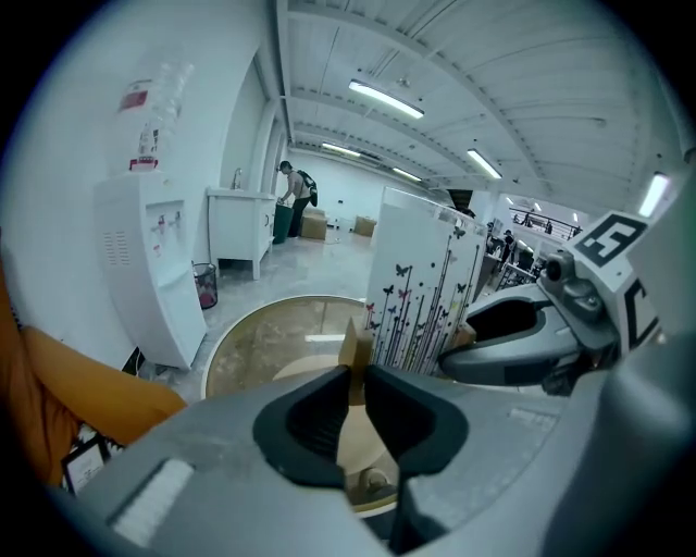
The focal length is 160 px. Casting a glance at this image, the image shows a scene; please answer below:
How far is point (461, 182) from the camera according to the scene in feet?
12.829

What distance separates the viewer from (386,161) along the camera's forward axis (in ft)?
13.983

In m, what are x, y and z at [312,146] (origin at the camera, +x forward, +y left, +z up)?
(4.164, 1.177, 4.198)

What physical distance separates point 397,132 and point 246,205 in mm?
3590

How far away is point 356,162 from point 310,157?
1406 millimetres

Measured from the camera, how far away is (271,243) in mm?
2192

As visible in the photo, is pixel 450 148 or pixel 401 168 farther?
pixel 401 168

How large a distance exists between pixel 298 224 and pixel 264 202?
1824 millimetres

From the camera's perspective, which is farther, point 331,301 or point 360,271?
point 360,271

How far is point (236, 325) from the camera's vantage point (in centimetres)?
38.3

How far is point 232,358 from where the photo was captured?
0.322 m

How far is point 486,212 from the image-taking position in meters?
3.484

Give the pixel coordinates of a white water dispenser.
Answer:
(151,268)

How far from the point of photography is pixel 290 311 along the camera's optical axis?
1.782 ft

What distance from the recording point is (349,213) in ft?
16.526

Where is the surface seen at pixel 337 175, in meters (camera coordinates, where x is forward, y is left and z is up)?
(4.534, 0.402, 3.274)

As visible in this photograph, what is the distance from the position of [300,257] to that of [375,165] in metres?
4.246

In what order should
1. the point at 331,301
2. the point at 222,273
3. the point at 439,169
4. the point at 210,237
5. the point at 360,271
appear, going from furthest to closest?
1. the point at 439,169
2. the point at 360,271
3. the point at 222,273
4. the point at 210,237
5. the point at 331,301
